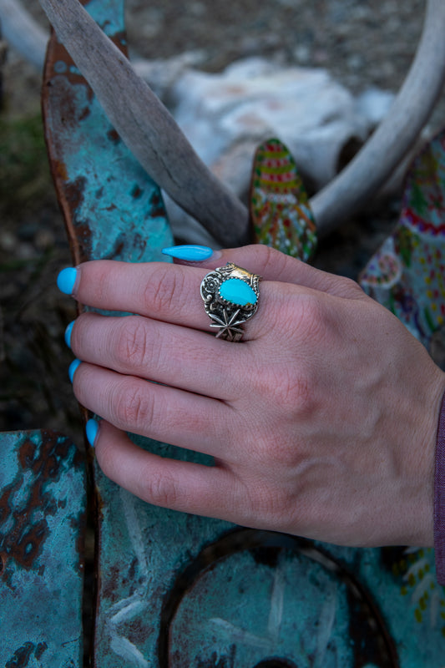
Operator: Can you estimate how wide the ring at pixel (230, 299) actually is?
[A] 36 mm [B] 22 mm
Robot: [B] 22 mm
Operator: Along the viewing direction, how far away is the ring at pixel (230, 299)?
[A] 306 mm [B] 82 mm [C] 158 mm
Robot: [A] 306 mm
